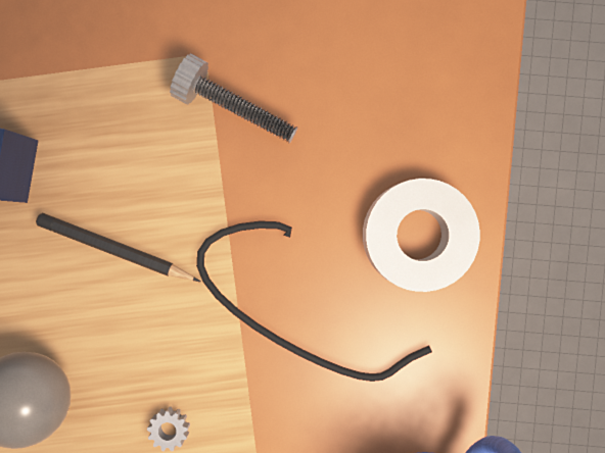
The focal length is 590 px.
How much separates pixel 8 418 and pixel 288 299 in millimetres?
177

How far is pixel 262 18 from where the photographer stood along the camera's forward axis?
1.254 ft

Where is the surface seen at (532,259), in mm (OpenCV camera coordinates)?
(508, 74, 1330)

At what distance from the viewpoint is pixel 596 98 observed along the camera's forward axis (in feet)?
4.37

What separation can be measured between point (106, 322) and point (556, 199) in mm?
1178

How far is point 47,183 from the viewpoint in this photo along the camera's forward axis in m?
0.38

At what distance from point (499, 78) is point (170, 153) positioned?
0.707ft

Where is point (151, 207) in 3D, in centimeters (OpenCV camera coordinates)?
(-9.7, -1.2, 38.1)

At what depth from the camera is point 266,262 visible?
1.255ft

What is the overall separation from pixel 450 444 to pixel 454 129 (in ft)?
0.67

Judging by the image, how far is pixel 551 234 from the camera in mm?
1331

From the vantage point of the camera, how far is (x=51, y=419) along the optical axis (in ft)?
1.11

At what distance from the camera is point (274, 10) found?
1.255 feet

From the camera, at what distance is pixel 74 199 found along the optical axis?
380mm
